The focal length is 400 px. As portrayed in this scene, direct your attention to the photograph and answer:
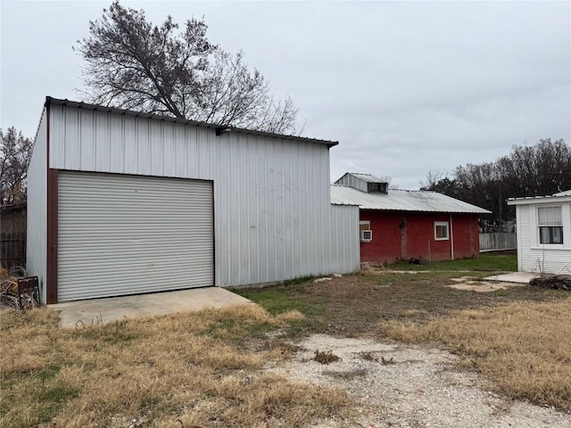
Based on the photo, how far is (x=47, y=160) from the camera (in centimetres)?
835

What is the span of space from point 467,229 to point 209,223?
18542 millimetres

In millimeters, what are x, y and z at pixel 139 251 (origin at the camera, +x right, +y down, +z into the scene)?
(-3524, 894, 9617)

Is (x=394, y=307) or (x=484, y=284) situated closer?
(x=394, y=307)

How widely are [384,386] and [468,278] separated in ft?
34.1

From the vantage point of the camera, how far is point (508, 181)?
35500mm

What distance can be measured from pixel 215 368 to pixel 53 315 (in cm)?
435

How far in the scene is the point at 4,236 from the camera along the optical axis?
16094 millimetres

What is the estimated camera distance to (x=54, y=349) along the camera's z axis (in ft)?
17.1

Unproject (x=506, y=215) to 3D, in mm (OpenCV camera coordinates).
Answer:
(20420, 124, 36812)

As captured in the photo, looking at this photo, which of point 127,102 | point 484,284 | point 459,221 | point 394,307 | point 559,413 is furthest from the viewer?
point 459,221

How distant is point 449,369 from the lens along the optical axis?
4488mm

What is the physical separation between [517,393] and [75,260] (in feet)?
27.6

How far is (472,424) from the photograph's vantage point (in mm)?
3176

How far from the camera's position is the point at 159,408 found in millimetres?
3459

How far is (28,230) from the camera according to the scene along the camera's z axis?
13.5 m

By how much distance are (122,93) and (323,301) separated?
47.9 feet

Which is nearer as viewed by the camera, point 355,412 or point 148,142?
point 355,412

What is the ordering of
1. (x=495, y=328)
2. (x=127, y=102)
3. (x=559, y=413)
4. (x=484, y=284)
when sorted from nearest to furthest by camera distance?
1. (x=559, y=413)
2. (x=495, y=328)
3. (x=484, y=284)
4. (x=127, y=102)

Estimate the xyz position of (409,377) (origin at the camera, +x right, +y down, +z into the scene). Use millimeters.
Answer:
(1333, 1766, 4293)

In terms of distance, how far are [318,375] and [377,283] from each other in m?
8.20

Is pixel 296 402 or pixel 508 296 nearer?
pixel 296 402

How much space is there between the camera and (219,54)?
20.5 meters
